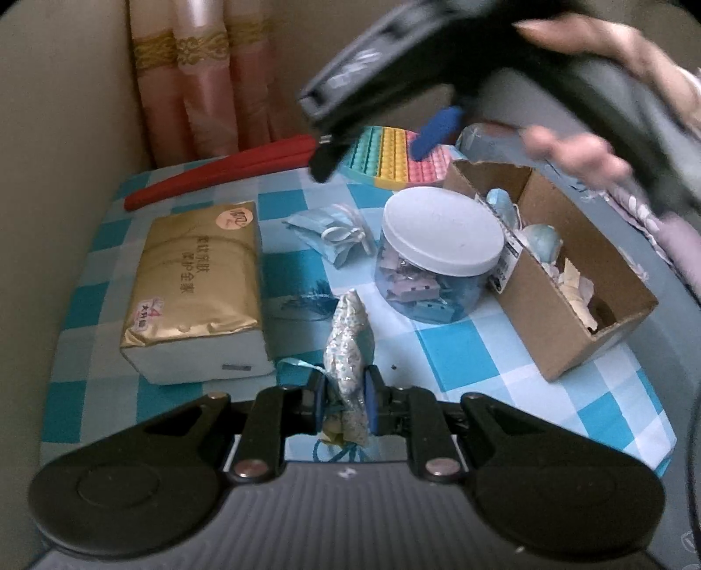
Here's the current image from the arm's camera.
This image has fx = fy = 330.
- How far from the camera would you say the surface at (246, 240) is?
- 225 millimeters
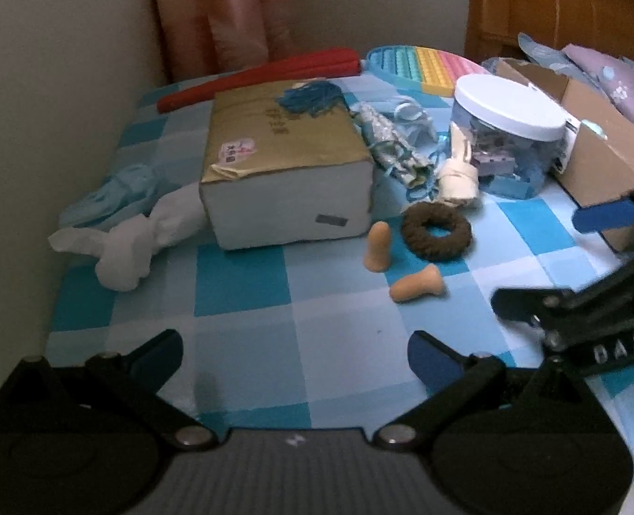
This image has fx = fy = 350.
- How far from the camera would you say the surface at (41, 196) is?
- 186 millimeters
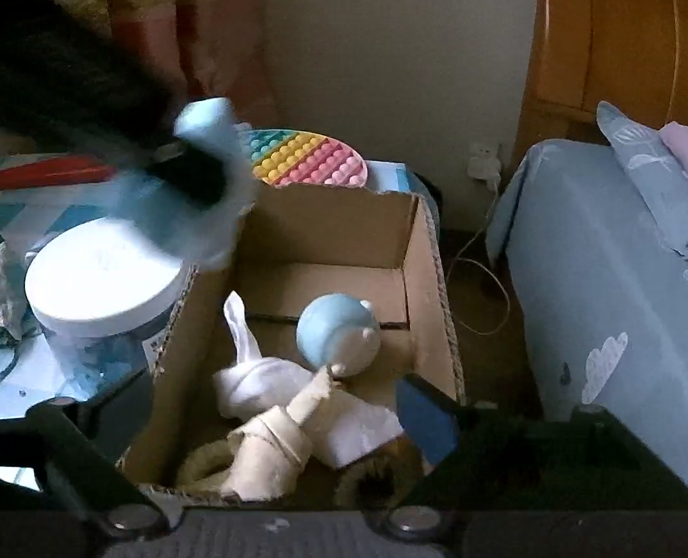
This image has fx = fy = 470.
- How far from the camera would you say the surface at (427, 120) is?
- 1164 millimeters
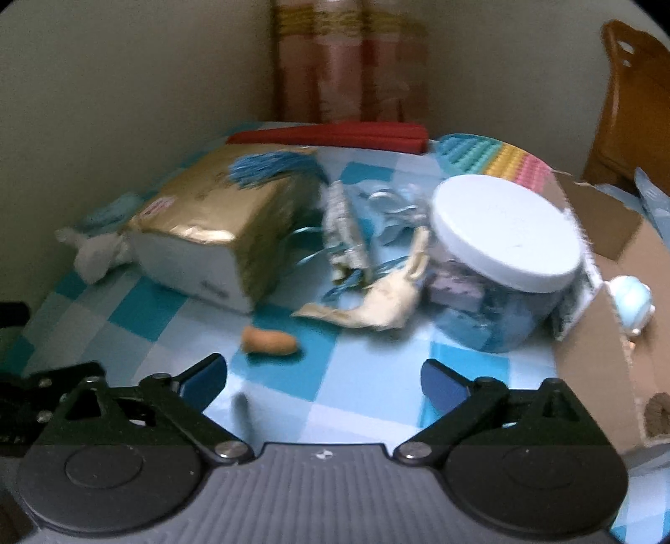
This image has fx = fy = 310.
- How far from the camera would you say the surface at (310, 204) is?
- 247 millimeters
